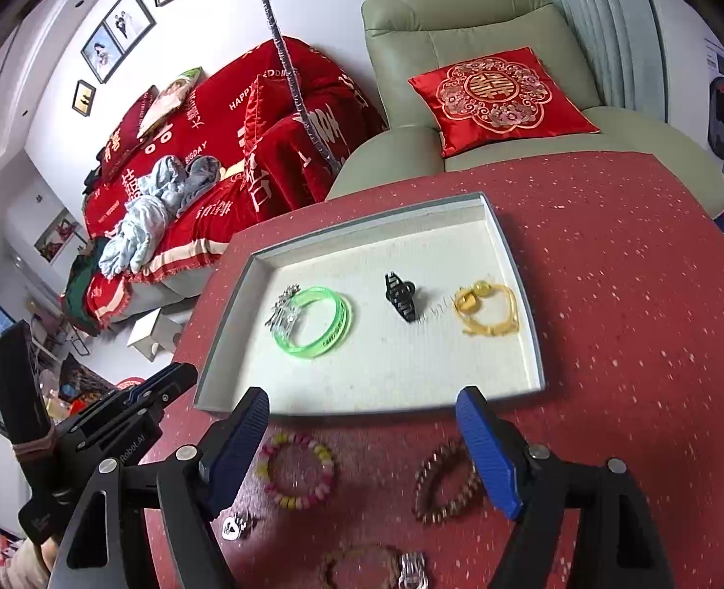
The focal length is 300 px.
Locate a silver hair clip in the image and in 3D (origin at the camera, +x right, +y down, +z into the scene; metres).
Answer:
(283, 309), at (-0.083, 0.015, 0.311)

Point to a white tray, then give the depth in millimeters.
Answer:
[370, 381], 228 millimeters

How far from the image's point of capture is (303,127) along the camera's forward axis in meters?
0.730

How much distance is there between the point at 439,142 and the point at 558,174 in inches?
20.60

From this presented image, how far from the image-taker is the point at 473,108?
585 millimetres

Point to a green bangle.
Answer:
(316,327)

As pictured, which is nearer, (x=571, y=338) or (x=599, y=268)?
(x=571, y=338)

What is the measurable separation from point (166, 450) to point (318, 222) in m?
0.372

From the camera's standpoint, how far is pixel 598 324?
182 mm

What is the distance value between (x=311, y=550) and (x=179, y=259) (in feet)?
3.839

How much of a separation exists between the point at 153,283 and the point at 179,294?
0.156m

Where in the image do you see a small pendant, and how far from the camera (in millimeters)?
(238, 525), 178 millimeters

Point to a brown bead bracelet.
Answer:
[445,484]

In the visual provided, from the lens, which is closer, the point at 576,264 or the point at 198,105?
the point at 576,264

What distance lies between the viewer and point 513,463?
0.067m

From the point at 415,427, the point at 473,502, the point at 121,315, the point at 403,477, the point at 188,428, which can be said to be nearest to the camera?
the point at 473,502

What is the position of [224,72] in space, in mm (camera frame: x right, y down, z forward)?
(-657, -1092, 1051)

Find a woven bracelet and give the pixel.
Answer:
(358, 574)

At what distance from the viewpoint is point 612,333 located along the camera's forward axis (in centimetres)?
17.1

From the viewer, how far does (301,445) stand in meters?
0.215

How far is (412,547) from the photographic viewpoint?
0.138 meters

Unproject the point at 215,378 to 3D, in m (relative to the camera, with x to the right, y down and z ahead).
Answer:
(-0.149, 0.083, 0.271)

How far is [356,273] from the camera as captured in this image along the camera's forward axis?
31.5 centimetres
